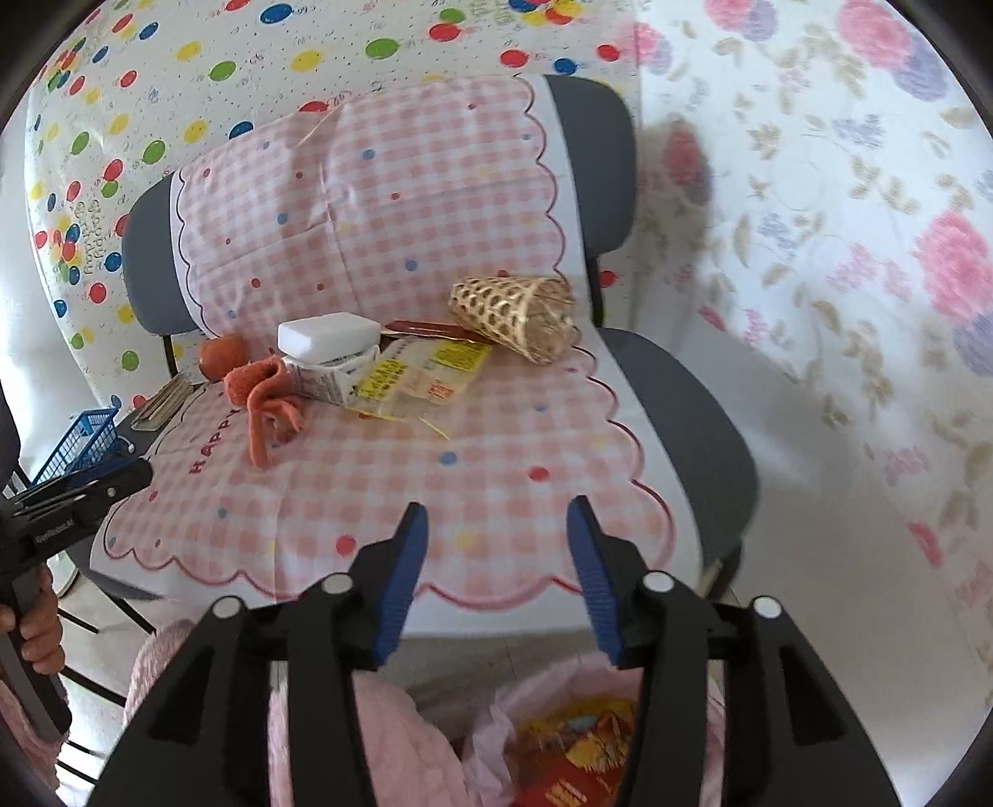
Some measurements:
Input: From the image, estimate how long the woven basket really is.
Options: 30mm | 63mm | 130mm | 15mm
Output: 130mm
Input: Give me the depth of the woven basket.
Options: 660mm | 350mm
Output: 350mm
